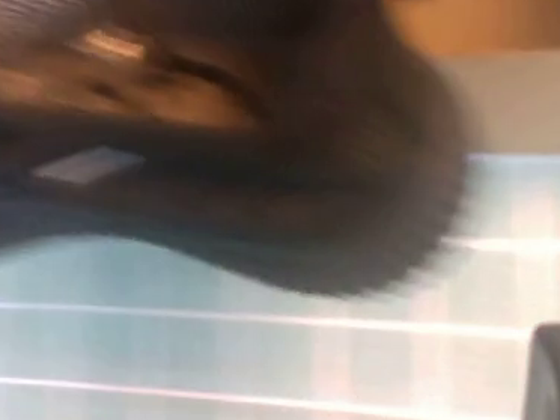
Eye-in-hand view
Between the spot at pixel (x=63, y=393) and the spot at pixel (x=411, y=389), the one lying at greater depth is the spot at pixel (x=63, y=393).
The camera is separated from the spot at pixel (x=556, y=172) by 42.3 centimetres.
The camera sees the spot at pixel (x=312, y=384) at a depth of 44.4 centimetres.
